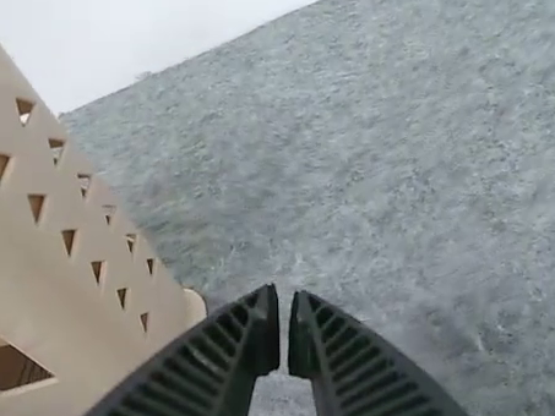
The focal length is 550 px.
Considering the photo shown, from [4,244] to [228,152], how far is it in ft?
0.551

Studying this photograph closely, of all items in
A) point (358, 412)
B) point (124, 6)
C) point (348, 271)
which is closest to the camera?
point (358, 412)

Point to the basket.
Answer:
[14, 219]

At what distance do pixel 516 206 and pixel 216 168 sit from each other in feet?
0.506

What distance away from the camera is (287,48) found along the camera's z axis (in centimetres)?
34.7

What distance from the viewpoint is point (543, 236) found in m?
0.209

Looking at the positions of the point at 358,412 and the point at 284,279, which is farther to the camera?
the point at 284,279

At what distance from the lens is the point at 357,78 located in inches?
11.92

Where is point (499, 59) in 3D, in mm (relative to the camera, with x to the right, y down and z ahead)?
(110, -74, 271)

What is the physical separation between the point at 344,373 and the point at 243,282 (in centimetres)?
15.5

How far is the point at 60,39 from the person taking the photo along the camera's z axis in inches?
16.73

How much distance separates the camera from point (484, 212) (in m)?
0.224

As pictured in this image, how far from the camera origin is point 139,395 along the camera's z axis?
3.65 inches

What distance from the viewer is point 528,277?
0.664 ft

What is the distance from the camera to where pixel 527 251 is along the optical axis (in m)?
0.208

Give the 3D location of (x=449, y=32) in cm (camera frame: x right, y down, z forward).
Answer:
(9.4, -9.6, 29.9)

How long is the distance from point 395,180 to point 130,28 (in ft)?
0.901

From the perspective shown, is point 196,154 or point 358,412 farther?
point 196,154
